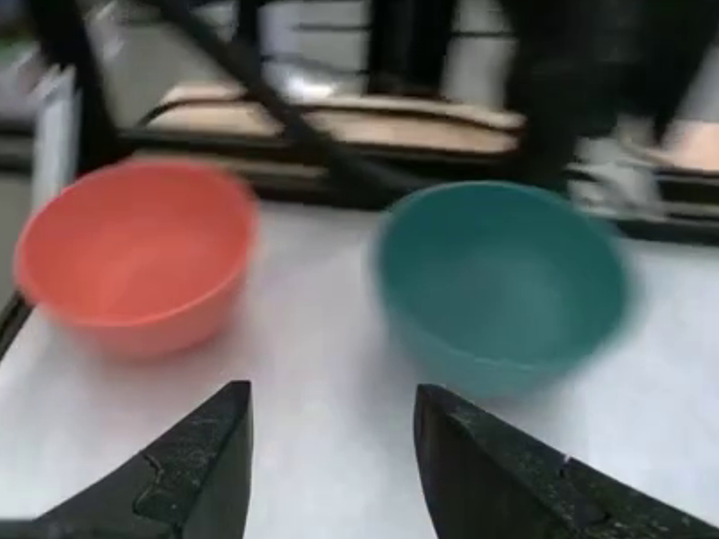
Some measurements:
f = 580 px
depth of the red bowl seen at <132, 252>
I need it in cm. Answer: Around 43.5 cm.
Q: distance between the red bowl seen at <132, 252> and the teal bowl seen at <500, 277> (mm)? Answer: About 266 mm, straight-line.
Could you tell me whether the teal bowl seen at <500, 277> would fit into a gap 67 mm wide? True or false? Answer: false
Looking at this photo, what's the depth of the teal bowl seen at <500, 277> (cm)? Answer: I'd say 39.9 cm.
